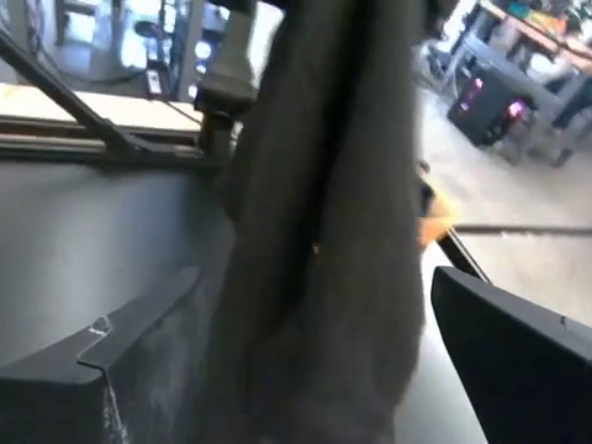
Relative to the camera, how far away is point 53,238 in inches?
17.78

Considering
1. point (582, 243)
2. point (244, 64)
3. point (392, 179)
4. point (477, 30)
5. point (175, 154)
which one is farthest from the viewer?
point (477, 30)

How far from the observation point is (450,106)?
3.704 meters

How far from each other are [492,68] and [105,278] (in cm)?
352.9

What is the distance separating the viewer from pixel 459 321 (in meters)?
0.095

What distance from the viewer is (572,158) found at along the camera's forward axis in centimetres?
377.4

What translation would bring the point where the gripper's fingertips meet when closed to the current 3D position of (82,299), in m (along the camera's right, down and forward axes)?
(-0.231, 0.062, 0.302)

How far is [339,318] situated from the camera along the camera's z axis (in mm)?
101

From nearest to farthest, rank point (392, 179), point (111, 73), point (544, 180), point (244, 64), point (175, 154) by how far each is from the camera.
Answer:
point (392, 179), point (244, 64), point (175, 154), point (111, 73), point (544, 180)

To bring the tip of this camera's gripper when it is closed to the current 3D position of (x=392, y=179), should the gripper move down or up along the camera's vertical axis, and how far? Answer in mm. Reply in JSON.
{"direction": "up", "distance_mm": 28}

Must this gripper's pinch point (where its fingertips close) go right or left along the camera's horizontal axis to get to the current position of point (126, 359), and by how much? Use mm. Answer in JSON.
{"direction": "left", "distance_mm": 36}

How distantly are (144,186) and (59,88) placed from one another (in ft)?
0.519

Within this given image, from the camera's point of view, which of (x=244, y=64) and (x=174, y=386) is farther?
(x=244, y=64)

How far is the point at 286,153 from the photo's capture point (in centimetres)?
10.2

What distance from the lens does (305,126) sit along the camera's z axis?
3.94 inches

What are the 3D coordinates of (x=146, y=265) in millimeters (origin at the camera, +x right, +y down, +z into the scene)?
(-175, 51, 465)

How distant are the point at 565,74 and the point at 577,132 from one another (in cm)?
60.1

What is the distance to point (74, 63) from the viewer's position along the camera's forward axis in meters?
2.157

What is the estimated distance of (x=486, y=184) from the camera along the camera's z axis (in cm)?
283.6

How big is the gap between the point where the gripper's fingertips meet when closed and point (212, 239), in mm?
434

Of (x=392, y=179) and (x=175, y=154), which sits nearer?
(x=392, y=179)

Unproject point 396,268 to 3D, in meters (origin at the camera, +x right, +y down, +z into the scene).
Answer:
(0.025, 0.011, 0.100)

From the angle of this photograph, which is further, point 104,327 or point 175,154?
point 175,154

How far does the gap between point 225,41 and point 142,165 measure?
214 millimetres

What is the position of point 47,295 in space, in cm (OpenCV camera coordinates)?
(-25.3, 7.5, 40.2)

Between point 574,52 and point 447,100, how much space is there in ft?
3.566

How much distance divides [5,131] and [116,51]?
215.1cm
